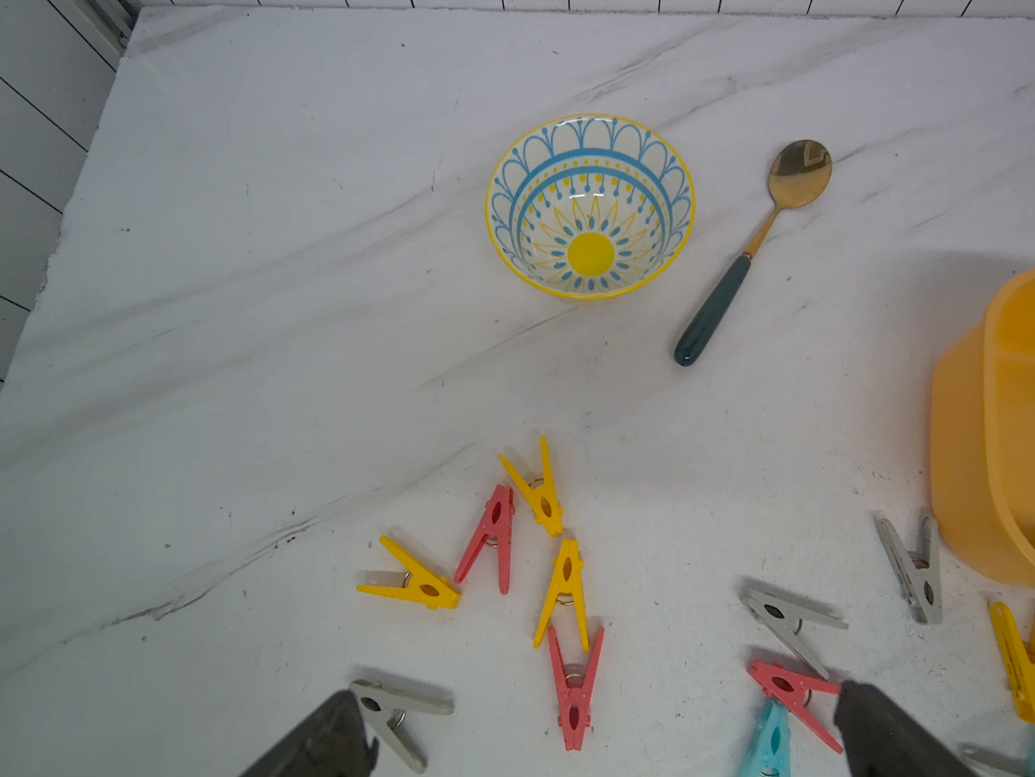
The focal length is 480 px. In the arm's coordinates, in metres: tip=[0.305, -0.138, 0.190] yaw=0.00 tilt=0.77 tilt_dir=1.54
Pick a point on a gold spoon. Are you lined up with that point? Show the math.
Gold spoon: at (799, 174)
Where the gripper would land if it went straight down: (575, 632)
Offset right in the image ≈ 0.149 m
Offset up in the image ≈ 0.272 m
Image right, in the arm's axes = (cos(yaw), sin(yaw)) = (cos(0.00), sin(0.00)) = (1.000, 0.000)
Image up, in the arm's axes = (-sin(yaw), cos(yaw)) = (0.000, 1.000)
Move = offset right × image right + offset up × image up = 0.149 × (1.000, 0.000) + 0.272 × (0.000, 1.000) = (0.149, 0.272) m
New position = tip + move = (0.305, -0.138) + (0.149, 0.272) = (0.454, 0.134) m
Distance to move = √(0.149² + 0.272²) = 0.310 m
Lined up (within 0.02 m)? 0.310 ≥ 0.02, so no
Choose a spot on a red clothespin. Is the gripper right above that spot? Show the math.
Red clothespin: at (789, 686)
Where the gripper would land if it went straight down: (575, 632)
Offset right in the image ≈ 0.111 m
Offset up in the image ≈ -0.025 m
Image right, in the arm's axes = (cos(yaw), sin(yaw)) = (cos(0.00), sin(0.00)) = (1.000, 0.000)
Image up, in the arm's axes = (-sin(yaw), cos(yaw)) = (0.000, 1.000)
Move = offset right × image right + offset up × image up = 0.111 × (1.000, 0.000) + (-0.025) × (0.000, 1.000) = (0.111, -0.025) m
New position = tip + move = (0.305, -0.138) + (0.111, -0.025) = (0.416, -0.163) m
Distance to move = √(0.111² + (-0.025)²) = 0.114 m
Lined up (within 0.02 m)? 0.114 ≥ 0.02, so no
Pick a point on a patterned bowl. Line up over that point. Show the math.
Patterned bowl: at (588, 199)
Where the gripper would land if it went straight down: (575, 632)
Offset right in the image ≈ 0.007 m
Offset up in the image ≈ 0.253 m
Image right, in the arm's axes = (cos(yaw), sin(yaw)) = (cos(0.00), sin(0.00)) = (1.000, 0.000)
Image up, in the arm's axes = (-sin(yaw), cos(yaw)) = (0.000, 1.000)
Move = offset right × image right + offset up × image up = 0.007 × (1.000, 0.000) + 0.253 × (0.000, 1.000) = (0.007, 0.253) m
New position = tip + move = (0.305, -0.138) + (0.007, 0.253) = (0.312, 0.115) m
Distance to move = √(0.007² + 0.253²) = 0.253 m
Lined up before moving (within 0.02 m)? 0.253 ≥ 0.02, so no
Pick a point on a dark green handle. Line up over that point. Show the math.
Dark green handle: at (698, 333)
Where the gripper would land if it went straight down: (575, 632)
Offset right in the image ≈ 0.075 m
Offset up in the image ≈ 0.163 m
Image right, in the arm's axes = (cos(yaw), sin(yaw)) = (cos(0.00), sin(0.00)) = (1.000, 0.000)
Image up, in the arm's axes = (-sin(yaw), cos(yaw)) = (0.000, 1.000)
Move = offset right × image right + offset up × image up = 0.075 × (1.000, 0.000) + 0.163 × (0.000, 1.000) = (0.075, 0.163) m
New position = tip + move = (0.305, -0.138) + (0.075, 0.163) = (0.380, 0.025) m
Distance to move = √(0.075² + 0.163²) = 0.179 m
Lined up before moving (within 0.02 m)? 0.179 ≥ 0.02, so no
